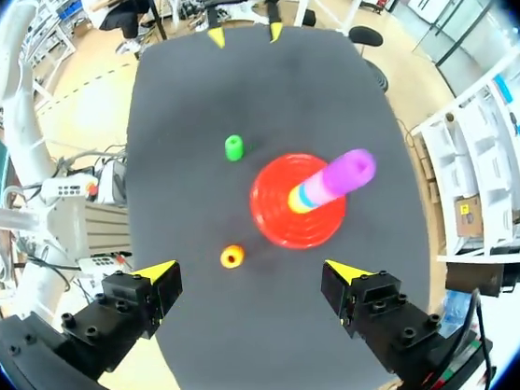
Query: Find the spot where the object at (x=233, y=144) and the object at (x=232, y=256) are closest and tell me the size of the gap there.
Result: Approximately 14.8 centimetres.
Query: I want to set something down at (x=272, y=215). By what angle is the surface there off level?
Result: Approximately 4 deg.
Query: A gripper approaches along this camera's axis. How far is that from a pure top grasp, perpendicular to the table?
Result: Approximately 11 deg.
